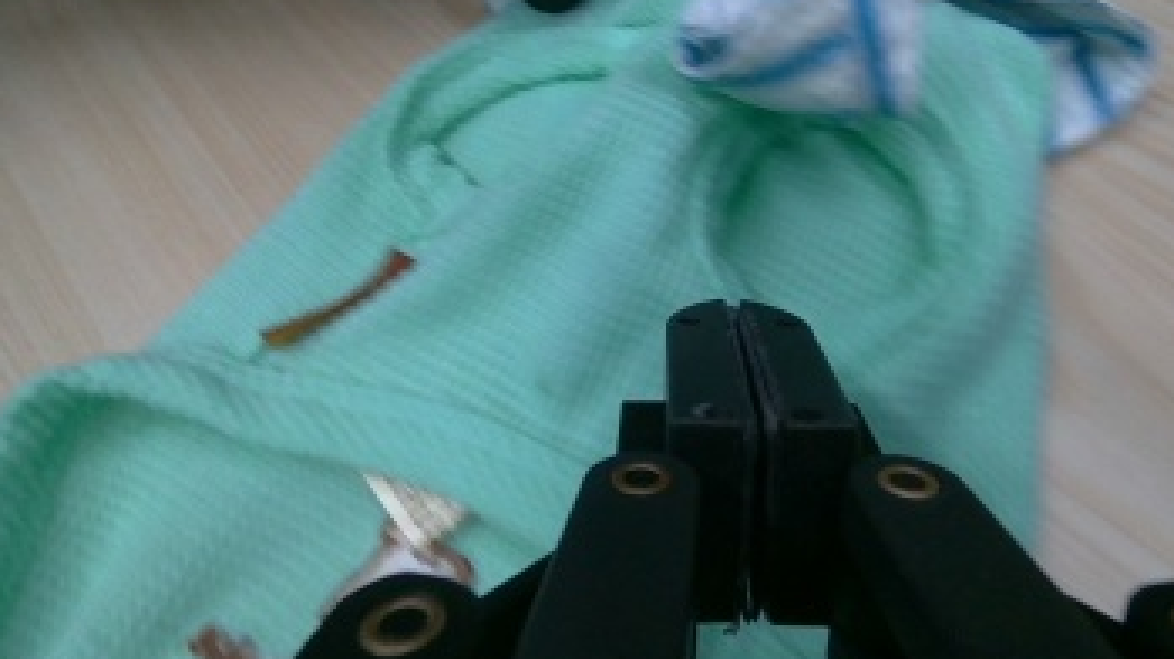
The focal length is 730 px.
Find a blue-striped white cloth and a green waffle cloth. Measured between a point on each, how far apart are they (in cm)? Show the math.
Blue-striped white cloth: pixel (798, 28), depth ~ 11.8 cm
Green waffle cloth: pixel (597, 196), depth ~ 11.7 cm
Gap in the image plane ~ 4.2 cm
Depth gap = 11.8 - 11.7 = 0.1 cm
Total distance = sqrt(gap in the image plane**2 + depth gap**2) = sqrt(4.2**2 + 0.1**2) = 4.2 cm
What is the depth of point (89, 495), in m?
0.12
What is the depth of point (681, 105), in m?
0.13
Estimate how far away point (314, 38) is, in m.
0.20
